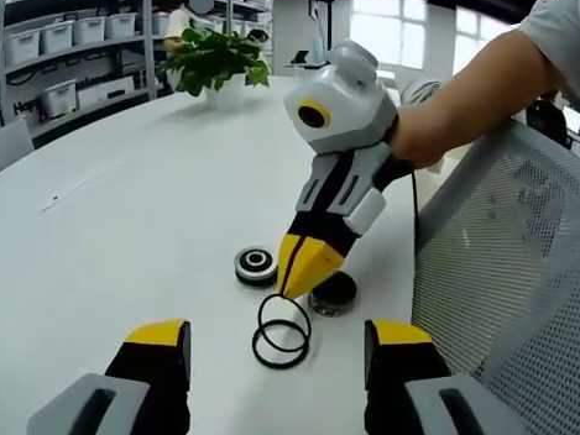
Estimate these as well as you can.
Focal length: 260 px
- camera-to-spot at pixel [162, 25] distance: 179 centimeters
- more distant of the spot at pixel [219, 3] / the spot at pixel [454, 206]: the spot at pixel [219, 3]
- the spot at pixel [104, 218] distance from the spot at pixel [454, 206]: 49 centimeters
- depth gap the spot at pixel [104, 218] vs the spot at pixel [327, 98]: 15 centimeters
